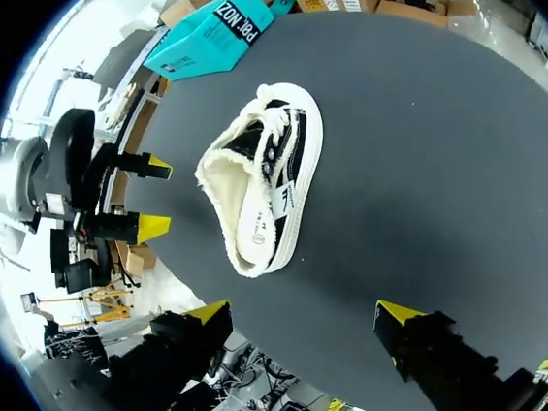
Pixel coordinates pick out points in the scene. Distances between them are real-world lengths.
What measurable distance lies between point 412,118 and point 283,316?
0.319 m

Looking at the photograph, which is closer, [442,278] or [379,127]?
[442,278]

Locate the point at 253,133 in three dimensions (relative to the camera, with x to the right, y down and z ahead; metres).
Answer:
(-0.023, -0.077, 0.208)

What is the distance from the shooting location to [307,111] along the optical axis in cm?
23.1

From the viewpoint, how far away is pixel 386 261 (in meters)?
0.199

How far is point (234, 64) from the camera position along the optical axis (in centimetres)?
39.0

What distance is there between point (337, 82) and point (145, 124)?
1.344m

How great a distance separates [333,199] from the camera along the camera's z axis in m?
0.241

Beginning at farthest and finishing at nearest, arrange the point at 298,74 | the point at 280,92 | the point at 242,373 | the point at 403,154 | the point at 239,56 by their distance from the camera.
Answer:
the point at 242,373
the point at 239,56
the point at 298,74
the point at 280,92
the point at 403,154

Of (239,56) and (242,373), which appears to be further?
(242,373)

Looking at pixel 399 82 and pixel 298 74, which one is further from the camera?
pixel 298 74

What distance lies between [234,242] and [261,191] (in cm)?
9.4

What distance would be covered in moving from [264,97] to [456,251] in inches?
11.42

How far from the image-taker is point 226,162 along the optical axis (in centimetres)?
20.3

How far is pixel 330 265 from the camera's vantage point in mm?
230

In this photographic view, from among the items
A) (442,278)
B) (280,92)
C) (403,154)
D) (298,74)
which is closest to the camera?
(442,278)

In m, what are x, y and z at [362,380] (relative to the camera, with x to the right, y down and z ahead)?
(0.111, 0.234, 0.178)

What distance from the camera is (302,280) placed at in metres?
0.244

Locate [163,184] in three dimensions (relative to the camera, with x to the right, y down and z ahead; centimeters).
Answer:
(-26.6, -5.5, 43.6)

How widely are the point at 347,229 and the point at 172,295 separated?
1854 millimetres

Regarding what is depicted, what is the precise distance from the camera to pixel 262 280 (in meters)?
0.271

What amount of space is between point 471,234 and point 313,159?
22.0cm

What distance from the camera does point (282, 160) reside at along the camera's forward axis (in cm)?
21.9
